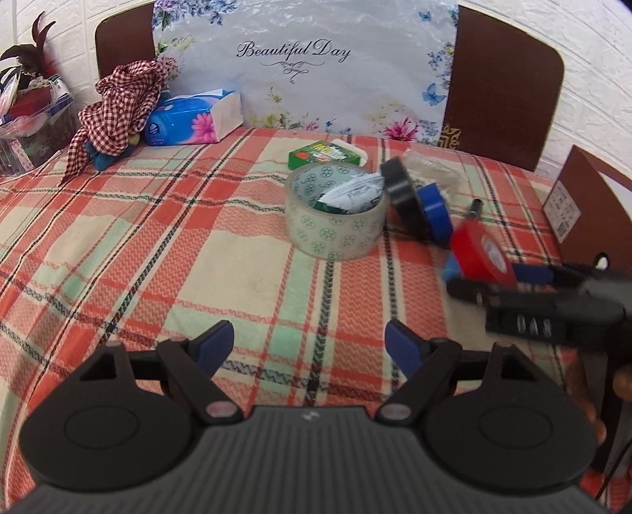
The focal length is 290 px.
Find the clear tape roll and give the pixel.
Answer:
(336, 210)

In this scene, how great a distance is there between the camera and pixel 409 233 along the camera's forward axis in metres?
0.241

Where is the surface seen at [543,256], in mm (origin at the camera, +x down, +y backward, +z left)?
(0, -253, -264)

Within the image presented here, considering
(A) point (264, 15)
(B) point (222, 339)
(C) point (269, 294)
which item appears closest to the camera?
(B) point (222, 339)

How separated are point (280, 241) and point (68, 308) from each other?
0.656ft

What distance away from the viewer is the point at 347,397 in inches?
6.27

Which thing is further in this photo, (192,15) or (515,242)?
(192,15)

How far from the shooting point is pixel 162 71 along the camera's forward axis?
0.305m

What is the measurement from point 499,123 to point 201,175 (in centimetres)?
45.4

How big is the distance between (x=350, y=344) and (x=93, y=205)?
330mm

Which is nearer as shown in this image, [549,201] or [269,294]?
[269,294]

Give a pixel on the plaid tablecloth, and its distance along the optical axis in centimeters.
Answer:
(158, 257), 23.4 centimeters

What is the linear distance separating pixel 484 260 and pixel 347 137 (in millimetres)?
291

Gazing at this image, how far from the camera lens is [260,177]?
12.49 inches

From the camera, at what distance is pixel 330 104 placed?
41.1cm

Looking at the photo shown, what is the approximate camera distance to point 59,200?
11.60 inches

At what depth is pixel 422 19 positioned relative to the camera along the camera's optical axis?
29.1 centimetres

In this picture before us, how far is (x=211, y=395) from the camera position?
0.216ft

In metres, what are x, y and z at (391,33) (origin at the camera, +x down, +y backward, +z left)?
(-0.314, -0.316, -0.117)
